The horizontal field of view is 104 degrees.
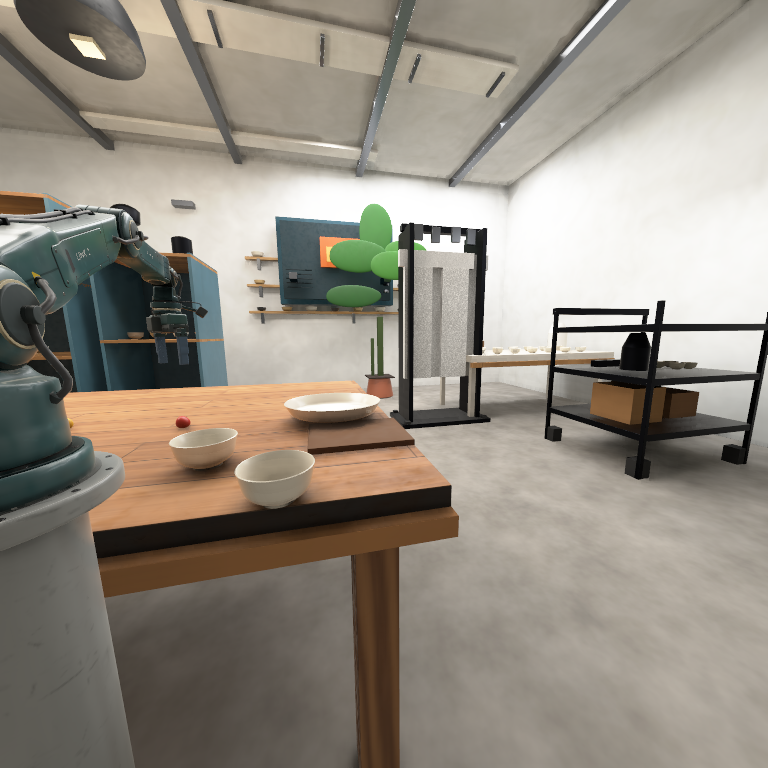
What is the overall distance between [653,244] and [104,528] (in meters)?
5.11

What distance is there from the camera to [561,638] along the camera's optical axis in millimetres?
1036

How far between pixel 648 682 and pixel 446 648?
59.7cm

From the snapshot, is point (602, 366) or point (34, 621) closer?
point (34, 621)

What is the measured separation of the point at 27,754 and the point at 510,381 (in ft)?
22.04

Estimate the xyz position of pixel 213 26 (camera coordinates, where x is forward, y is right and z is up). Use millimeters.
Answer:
(2762, -1572, 3296)

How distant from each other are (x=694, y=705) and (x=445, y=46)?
496.8 centimetres

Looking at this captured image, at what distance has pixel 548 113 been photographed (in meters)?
4.07

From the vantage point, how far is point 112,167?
4.58 metres

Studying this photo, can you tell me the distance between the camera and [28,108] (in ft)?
12.77

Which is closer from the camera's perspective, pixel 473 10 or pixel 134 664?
pixel 134 664

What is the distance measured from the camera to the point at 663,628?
1.07 meters

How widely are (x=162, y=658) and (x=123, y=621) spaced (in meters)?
0.28

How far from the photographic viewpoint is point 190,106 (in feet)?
12.75

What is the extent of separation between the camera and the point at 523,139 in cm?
461.1

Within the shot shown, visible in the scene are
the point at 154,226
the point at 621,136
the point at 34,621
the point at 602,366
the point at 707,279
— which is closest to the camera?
the point at 34,621

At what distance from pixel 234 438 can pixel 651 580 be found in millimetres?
1747

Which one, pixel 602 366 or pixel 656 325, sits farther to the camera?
pixel 602 366

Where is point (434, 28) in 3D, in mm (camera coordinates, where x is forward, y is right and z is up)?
(2928, 494, 3476)

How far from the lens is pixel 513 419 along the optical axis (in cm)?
370.7

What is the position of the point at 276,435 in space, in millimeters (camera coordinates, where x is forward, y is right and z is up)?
(800, -287, -138)

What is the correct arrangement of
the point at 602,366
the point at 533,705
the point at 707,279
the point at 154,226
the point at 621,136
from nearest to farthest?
the point at 533,705
the point at 602,366
the point at 707,279
the point at 621,136
the point at 154,226

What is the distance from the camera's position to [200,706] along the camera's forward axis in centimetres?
85.6
